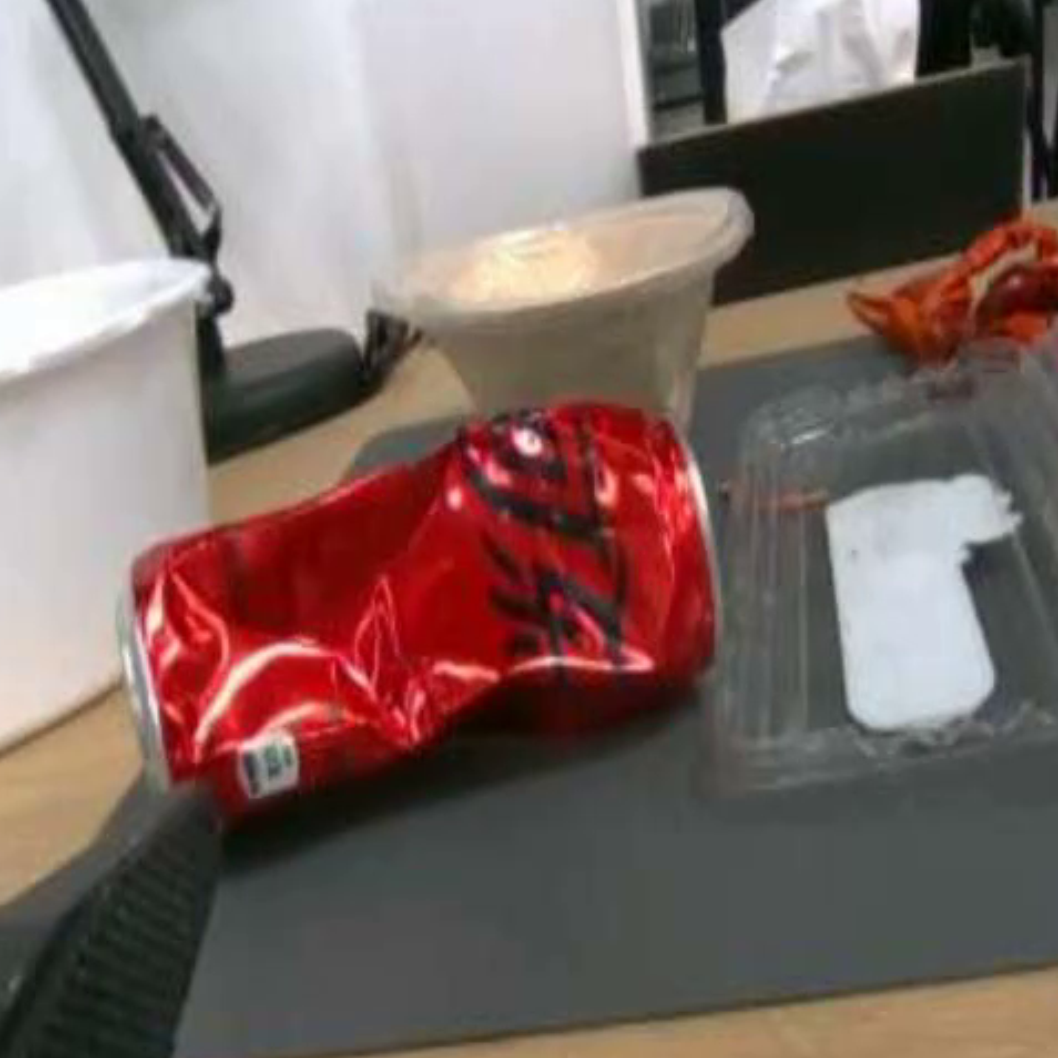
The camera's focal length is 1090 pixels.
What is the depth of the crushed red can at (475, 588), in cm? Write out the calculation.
Real size: about 13.6 cm
Edge pixels: (127, 678), (709, 529)
Size in the image = sqrt((709 - 127)^2 + (678 - 529)^2) = 601 px
Depth = focal length * real size / size in the image = 1090 * 13.6 / 601 = 24.7 cm
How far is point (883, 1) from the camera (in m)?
0.66
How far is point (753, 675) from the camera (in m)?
0.28
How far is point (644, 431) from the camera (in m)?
0.27
